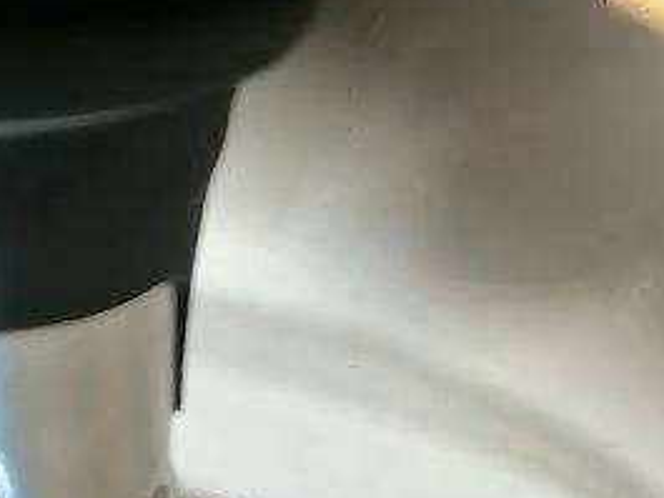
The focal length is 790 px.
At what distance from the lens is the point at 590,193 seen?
0.372 feet

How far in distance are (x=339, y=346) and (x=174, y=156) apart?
71mm

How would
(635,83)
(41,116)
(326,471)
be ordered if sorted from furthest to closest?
(326,471)
(635,83)
(41,116)

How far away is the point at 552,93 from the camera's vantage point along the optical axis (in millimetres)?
111

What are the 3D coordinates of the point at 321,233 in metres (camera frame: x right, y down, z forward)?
(-0.001, -0.002, 0.118)

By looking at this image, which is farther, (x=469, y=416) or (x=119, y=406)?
(x=469, y=416)

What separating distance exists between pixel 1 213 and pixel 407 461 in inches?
4.37

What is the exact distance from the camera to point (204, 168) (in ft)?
0.23

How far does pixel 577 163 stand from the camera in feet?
0.37

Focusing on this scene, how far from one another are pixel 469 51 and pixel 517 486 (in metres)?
0.09

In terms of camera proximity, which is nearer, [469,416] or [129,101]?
[129,101]

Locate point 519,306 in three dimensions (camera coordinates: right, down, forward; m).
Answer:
(0.029, 0.009, 0.119)

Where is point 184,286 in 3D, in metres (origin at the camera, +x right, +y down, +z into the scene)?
(-0.014, 0.004, 0.083)

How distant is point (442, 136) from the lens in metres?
0.11

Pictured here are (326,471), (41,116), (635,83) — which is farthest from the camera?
(326,471)

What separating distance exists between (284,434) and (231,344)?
2.8cm

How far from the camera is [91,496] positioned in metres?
0.08

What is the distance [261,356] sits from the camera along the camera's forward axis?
139 millimetres

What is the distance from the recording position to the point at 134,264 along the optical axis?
68 millimetres

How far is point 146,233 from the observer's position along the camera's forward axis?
67mm

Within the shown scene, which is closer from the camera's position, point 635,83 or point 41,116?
point 41,116

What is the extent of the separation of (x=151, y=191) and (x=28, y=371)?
0.02 metres
